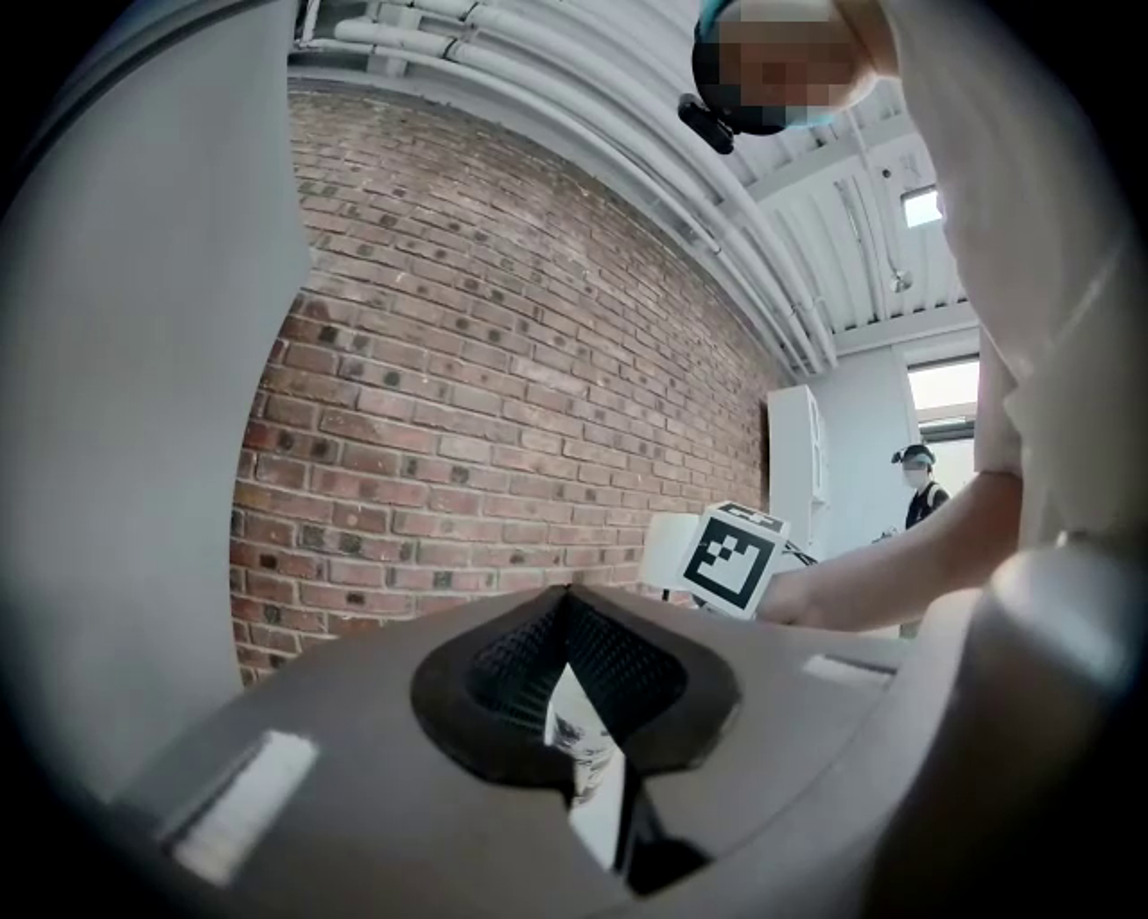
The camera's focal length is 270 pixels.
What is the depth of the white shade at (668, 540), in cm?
63.1
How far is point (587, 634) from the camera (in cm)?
9.0
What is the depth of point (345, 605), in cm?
41.5
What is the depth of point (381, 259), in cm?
48.4
